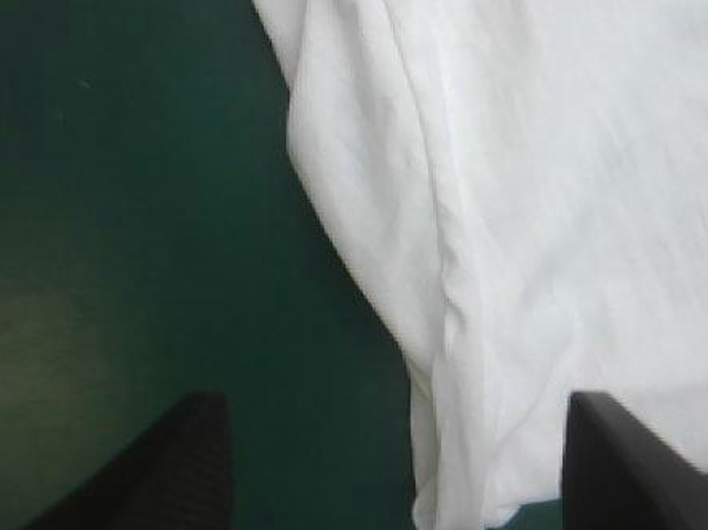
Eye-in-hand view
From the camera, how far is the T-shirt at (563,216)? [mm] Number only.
267
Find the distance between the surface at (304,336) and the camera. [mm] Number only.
272
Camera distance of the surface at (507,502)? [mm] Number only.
266
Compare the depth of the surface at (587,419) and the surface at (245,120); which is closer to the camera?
surface at (587,419)
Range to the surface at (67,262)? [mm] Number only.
269
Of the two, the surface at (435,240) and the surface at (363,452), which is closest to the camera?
surface at (435,240)
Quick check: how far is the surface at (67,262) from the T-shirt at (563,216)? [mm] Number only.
167
